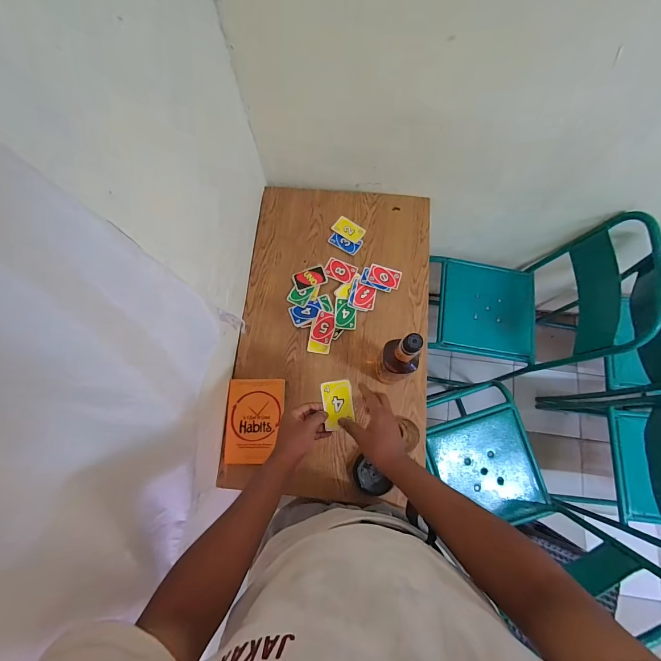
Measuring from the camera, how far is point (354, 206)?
3.006ft

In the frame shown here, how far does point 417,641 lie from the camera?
21.3 cm

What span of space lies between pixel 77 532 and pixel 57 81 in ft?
1.272

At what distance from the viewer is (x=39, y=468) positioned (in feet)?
0.799

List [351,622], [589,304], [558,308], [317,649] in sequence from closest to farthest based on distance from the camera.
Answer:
1. [317,649]
2. [351,622]
3. [589,304]
4. [558,308]

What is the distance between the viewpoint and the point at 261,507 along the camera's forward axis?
437 mm

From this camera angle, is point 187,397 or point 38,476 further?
point 187,397

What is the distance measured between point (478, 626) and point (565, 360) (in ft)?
3.077

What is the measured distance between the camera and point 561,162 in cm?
71.7

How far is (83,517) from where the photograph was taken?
282mm

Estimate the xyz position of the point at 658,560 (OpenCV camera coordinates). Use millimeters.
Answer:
(1315, 926, 1205)

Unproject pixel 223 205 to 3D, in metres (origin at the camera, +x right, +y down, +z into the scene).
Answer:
(-0.213, -0.247, 0.657)

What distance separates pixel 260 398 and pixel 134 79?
59.6 centimetres

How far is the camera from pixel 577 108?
62.7 cm

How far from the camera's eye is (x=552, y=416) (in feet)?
4.544

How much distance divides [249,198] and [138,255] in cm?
52.3

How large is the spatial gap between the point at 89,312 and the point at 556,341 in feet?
5.277

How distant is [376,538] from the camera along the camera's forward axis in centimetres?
36.3

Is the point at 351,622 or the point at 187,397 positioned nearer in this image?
the point at 351,622

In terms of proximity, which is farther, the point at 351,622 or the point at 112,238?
the point at 112,238

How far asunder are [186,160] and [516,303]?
3.383 feet

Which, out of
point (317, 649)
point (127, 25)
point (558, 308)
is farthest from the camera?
point (558, 308)

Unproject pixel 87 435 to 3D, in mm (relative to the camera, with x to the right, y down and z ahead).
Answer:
(-219, 96, 286)
